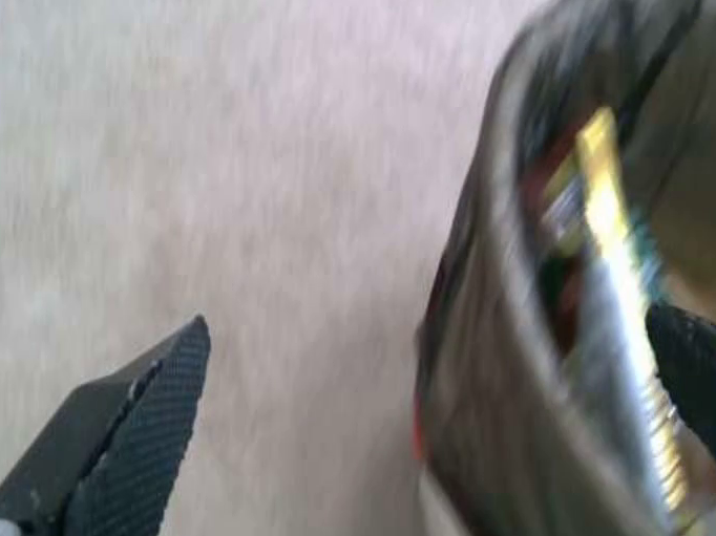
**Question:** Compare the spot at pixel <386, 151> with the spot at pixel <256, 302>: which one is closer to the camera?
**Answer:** Going with the spot at pixel <256, 302>.

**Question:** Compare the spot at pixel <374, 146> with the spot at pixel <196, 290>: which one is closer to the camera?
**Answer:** Going with the spot at pixel <196, 290>.

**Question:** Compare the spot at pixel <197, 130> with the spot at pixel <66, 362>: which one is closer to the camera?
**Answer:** Going with the spot at pixel <66, 362>.

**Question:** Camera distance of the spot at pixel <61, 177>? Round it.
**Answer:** It's about 0.41 m away.

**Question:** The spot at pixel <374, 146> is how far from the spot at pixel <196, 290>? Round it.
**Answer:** Looks like 0.17 m.

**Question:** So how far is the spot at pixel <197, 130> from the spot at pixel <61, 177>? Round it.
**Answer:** Straight line: 0.11 m.

